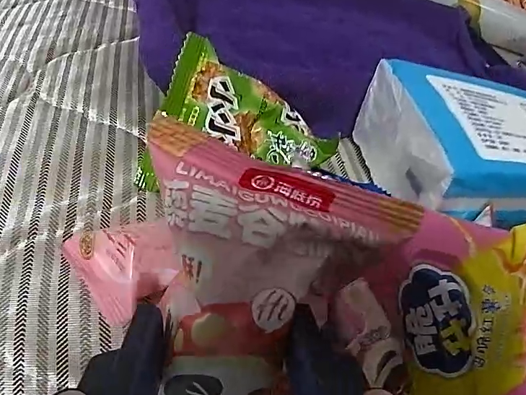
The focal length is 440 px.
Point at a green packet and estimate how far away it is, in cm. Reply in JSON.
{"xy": [237, 115], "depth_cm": 19.0}
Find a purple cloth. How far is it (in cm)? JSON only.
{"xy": [302, 21], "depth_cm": 36.0}
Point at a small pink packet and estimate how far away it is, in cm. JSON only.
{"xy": [115, 259], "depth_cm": 15.9}
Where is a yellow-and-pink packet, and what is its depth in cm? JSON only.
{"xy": [511, 310], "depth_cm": 11.2}
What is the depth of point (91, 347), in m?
0.149
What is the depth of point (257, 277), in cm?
11.4
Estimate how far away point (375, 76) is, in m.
0.229
